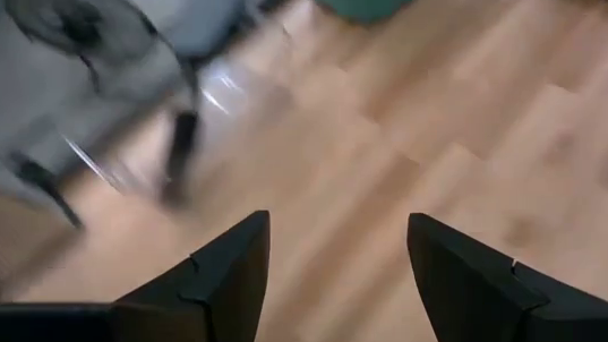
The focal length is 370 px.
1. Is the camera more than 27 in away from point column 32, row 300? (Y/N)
N
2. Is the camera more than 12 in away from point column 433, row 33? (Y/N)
Y
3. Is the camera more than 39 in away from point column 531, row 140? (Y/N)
N
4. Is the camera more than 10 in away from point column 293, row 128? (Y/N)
Y
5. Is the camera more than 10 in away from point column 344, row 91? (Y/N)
Y
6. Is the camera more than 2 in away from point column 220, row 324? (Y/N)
Y
